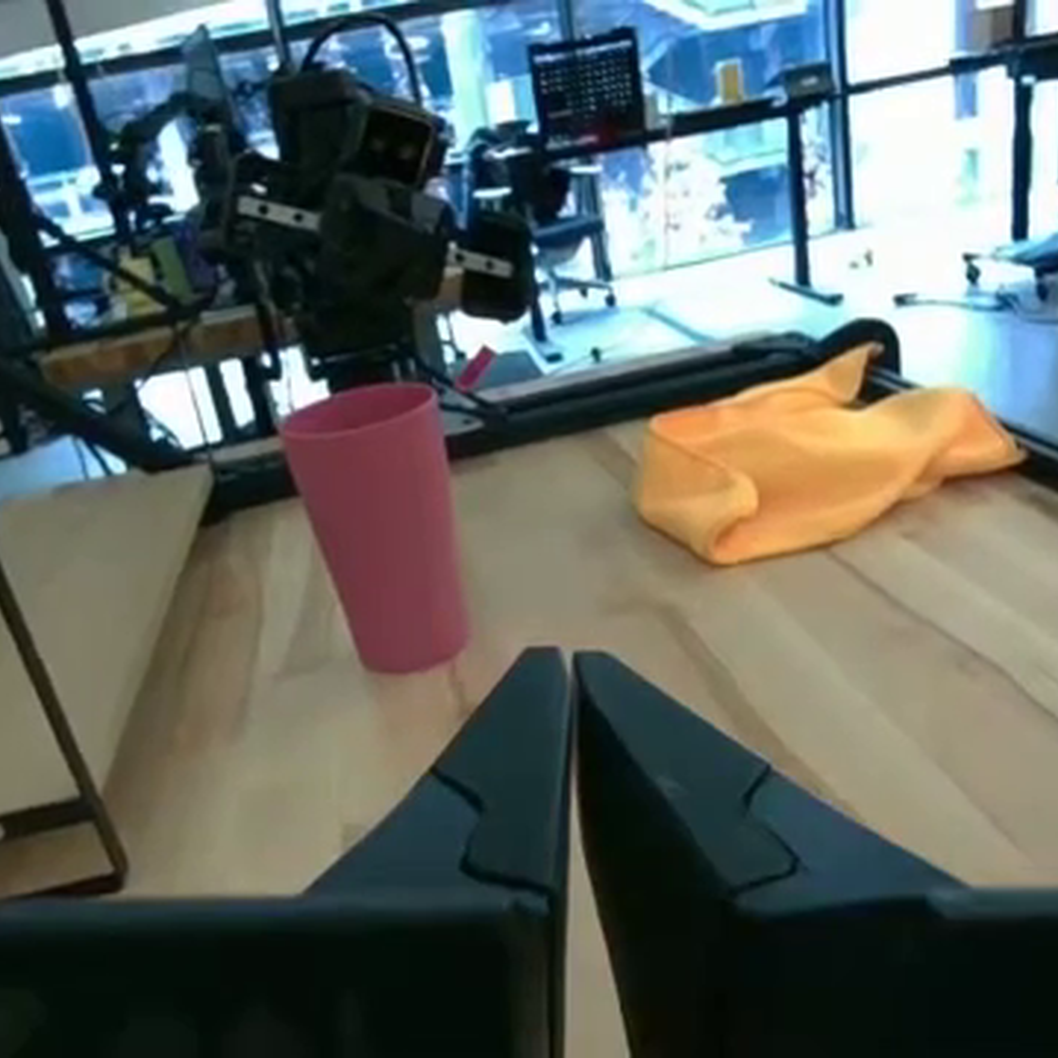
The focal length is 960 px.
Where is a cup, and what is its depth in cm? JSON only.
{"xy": [368, 459], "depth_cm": 43.0}
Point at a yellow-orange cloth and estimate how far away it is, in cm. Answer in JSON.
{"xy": [780, 465], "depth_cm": 56.5}
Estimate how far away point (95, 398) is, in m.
1.750
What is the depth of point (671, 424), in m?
0.621
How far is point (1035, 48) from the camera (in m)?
4.353
